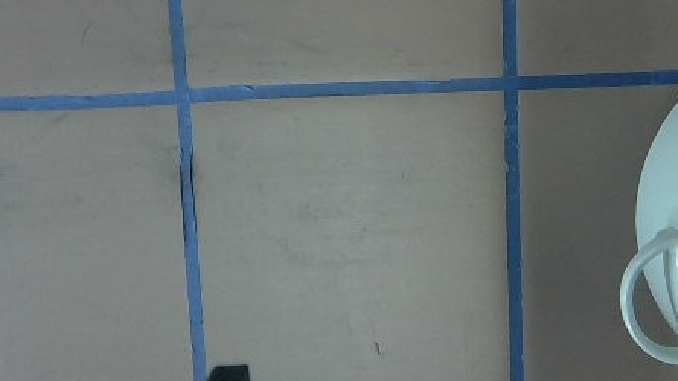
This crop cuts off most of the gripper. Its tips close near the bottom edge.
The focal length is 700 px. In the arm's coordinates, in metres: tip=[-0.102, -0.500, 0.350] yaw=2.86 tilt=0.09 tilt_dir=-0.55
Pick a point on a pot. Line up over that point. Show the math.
Pot: pixel (675, 183)
Where the gripper would land: (466, 166)
Offset right in the image ≈ 0.118 m
Offset up in the image ≈ 0.005 m, ignoring height (the point only appears below the landing spot because of the viewpoint)
Image right, in the arm's axes = (cos(yaw), sin(yaw)) = (cos(2.86), sin(2.86)) = (-0.961, 0.278)
Image up, in the arm's axes = (-sin(yaw), cos(yaw)) = (-0.278, -0.961)
Move = offset right · image right + offset up · image up = 0.118 · (-0.961, 0.278) + 0.005 · (-0.278, -0.961) = (-0.115, 0.028) m
Target = tip + move = (-0.102, -0.500) + (-0.115, 0.028) = (-0.217, -0.472) m
Length of the move = √((-0.115)² + 0.028²) = 0.118 m
Lined up already (within 0.02 m)? 0.118 ≥ 0.02, so no
